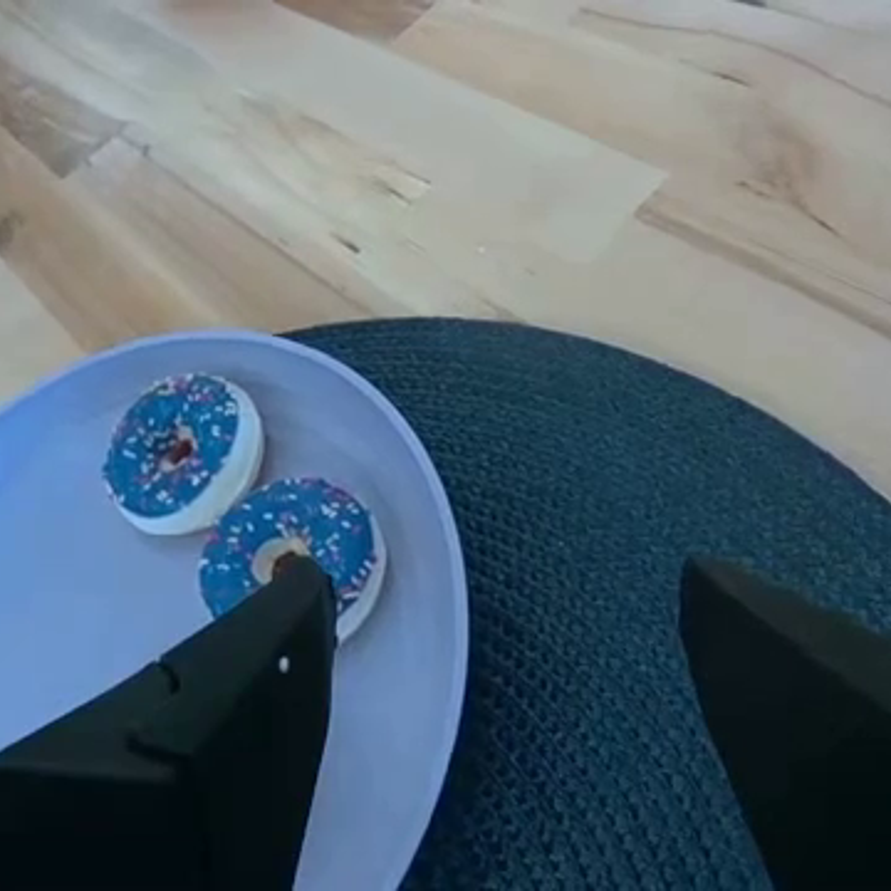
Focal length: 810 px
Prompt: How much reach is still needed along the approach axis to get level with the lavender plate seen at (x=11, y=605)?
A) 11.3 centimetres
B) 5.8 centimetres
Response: A

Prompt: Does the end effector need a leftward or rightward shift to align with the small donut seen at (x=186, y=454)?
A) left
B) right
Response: A

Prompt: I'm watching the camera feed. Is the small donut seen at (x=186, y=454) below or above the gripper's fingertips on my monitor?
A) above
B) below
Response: A

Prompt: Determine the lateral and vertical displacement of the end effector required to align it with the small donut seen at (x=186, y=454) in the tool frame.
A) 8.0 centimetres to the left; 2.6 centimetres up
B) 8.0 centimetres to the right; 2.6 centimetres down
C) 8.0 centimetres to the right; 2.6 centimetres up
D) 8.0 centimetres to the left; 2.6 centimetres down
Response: D

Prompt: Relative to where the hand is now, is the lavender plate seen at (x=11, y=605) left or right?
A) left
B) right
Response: A

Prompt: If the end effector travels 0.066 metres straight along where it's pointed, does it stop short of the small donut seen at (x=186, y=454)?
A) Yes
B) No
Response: A

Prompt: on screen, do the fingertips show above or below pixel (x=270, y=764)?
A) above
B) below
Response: A

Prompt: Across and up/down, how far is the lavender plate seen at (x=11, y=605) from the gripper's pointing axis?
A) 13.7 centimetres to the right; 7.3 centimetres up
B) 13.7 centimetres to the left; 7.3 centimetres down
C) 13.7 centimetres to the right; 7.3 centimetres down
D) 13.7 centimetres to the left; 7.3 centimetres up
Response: B

